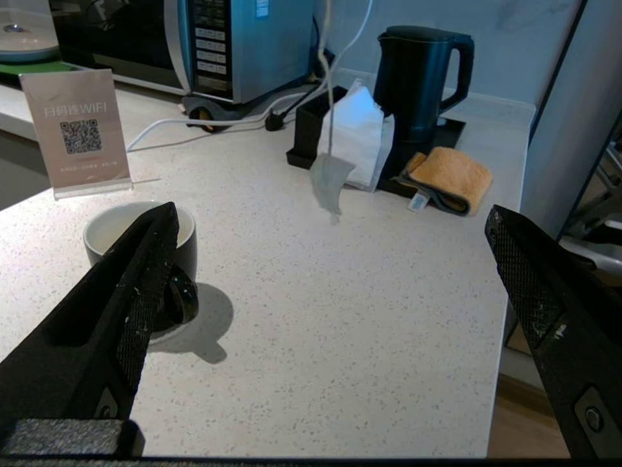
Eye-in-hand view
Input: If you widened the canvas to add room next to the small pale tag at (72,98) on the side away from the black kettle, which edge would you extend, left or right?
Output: Left
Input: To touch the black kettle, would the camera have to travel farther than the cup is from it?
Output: Yes
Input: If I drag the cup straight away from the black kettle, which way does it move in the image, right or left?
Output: Left
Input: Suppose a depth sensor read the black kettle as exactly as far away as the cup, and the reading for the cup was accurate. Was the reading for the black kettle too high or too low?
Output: Too low
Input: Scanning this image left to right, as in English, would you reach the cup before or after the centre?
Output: Before
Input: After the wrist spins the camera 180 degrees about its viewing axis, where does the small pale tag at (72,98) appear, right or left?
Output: Right
